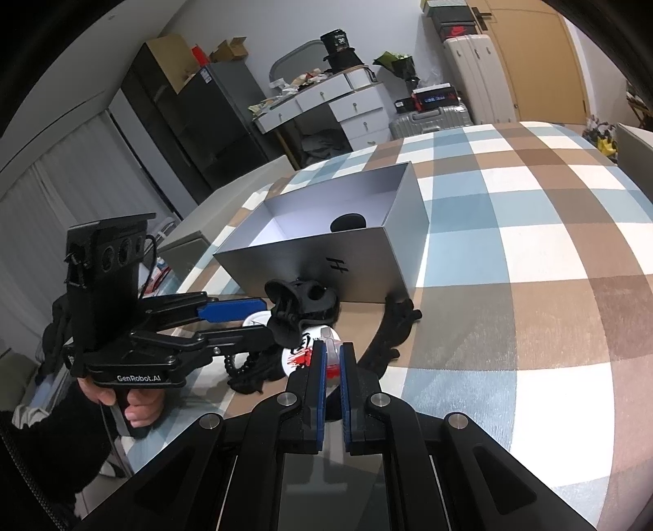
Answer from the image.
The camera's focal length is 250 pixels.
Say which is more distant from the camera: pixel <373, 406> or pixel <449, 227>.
pixel <449, 227>
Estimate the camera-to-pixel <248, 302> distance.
201 mm
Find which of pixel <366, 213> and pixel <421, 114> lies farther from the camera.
pixel <421, 114>
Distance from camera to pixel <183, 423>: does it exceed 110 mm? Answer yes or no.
yes
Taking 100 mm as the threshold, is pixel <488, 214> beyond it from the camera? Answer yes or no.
yes
